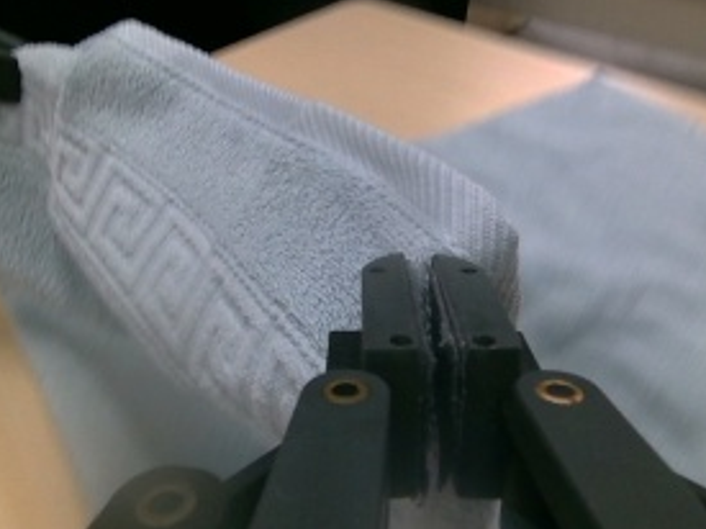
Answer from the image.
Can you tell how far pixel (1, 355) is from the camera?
34.3 centimeters.
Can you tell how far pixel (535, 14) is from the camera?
159.0 centimeters.
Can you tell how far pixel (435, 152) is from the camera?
45.1 centimeters.
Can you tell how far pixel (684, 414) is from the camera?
26.6 centimeters.
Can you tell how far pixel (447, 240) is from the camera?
13.8 centimeters.
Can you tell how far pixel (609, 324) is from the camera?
30.9 centimeters.
